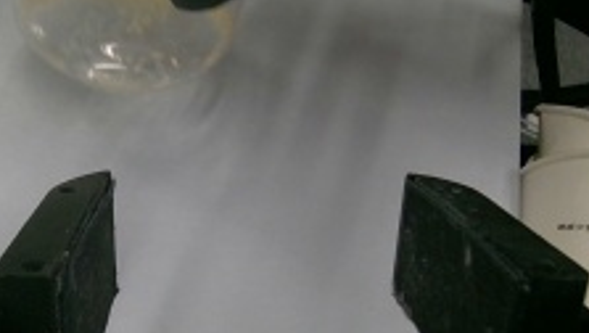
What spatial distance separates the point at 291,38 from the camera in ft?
0.89

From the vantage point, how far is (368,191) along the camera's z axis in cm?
24.0

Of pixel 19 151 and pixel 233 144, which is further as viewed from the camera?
pixel 233 144

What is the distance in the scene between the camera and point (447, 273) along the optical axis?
0.09 metres

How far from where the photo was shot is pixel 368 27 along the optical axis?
297 millimetres

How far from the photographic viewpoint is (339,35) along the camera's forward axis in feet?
0.94

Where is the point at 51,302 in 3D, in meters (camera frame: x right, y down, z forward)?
(-0.030, 0.017, 0.066)

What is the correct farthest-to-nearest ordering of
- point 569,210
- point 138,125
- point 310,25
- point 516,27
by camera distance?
point 516,27 → point 310,25 → point 569,210 → point 138,125

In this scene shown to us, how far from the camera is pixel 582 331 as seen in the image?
3.10 inches

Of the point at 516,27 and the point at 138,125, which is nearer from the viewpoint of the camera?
the point at 138,125

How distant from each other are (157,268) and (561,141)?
0.20m

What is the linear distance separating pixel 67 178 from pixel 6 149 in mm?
23

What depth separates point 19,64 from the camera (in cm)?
20.5

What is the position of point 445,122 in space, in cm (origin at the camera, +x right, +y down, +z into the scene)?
(6.8, -2.0, 28.1)

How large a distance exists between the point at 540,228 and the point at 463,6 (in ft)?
0.46

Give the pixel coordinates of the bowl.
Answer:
[122, 11]

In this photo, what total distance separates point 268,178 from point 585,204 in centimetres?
13.1

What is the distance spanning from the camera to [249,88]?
24.4 cm
